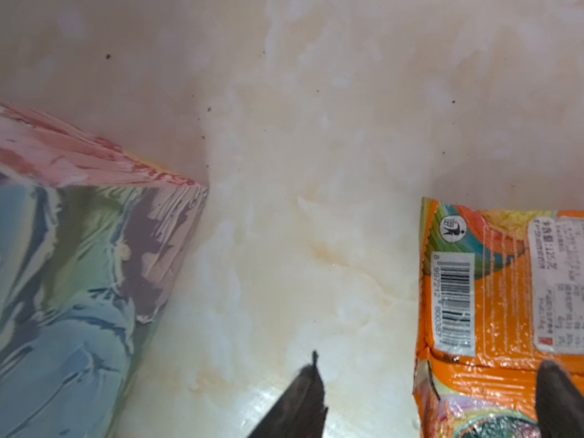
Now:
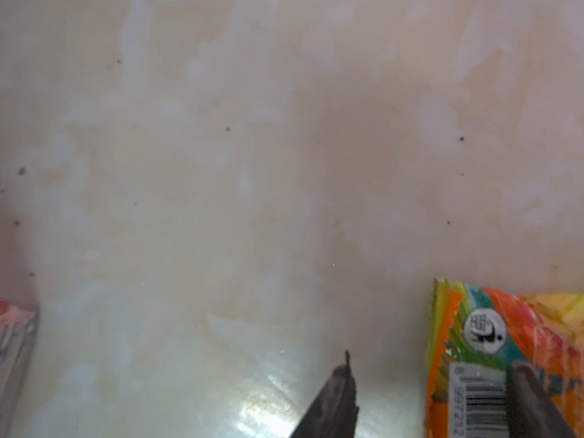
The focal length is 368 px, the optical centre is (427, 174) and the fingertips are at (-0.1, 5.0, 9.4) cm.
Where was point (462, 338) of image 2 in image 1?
[438, 233]
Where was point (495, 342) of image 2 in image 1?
[459, 234]
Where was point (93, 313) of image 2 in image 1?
[237, 191]
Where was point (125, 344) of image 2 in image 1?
[252, 211]
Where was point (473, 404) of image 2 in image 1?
[445, 279]
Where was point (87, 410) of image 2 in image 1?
[227, 248]
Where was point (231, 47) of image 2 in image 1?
[323, 46]
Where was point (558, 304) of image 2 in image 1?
[499, 215]
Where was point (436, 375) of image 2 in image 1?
[423, 258]
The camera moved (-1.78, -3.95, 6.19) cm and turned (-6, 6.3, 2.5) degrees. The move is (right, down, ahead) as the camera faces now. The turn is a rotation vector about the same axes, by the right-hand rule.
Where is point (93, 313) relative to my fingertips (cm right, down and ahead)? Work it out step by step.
Match in image 1: (237, 191)
Lens distortion: small
Without the rotation = (237, 191) rotated by (6, -6.3, -2.5) degrees = (183, 162)
Shift in y = 162 - 313 = -151 px
Pixels from centre = 162 - 174 = -12 px
Depth = (focal length · move down - pixels from centre · move ahead) / shift = (368 · (-3.95) - (-12) · 6.19) / (-151) = (-1453.6 - (-74.28)) / (-151) = -1379.32 / (-151) = 9.1 cm
Right of the camera ≈ -8.3 cm
Down from the camera ≈ 3.3 cm
From the fingertips = (right, down, depth) - fingertips = (-8.3, 3.3, 9.1) - (-0.1, 5.0, 9.4) = (-8.2, -1.7, -0.3) cm
Would closing now pinch that exact spot? no
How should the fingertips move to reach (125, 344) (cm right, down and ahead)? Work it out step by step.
Match in image 1: (252, 211)
Lens distortion: small
Without the rotation = (252, 211) rotated by (6, -6.3, -2.5) degrees = (202, 182)
Shift in y = 182 - 344 = -162 px
Pixels from centre = 182 - 174 = 8 px
Depth = (focal length · move down - pixels from centre · move ahead) / shift = (368 · (-3.95) - 8 · 6.19) / (-162) = (-1453.6 - 49.52) / (-162) = -1503.12 / (-162) = 9.3 cm
Right of the camera ≈ -7.6 cm
Down from the camera ≈ 4.0 cm
From the fingertips = (right, down, depth) - fingertips = (-7.6, 4.0, 9.3) - (-0.1, 5.0, 9.4) = (-7.5, -1.0, -0.1) cm
Would closing now pinch that exact spot? no
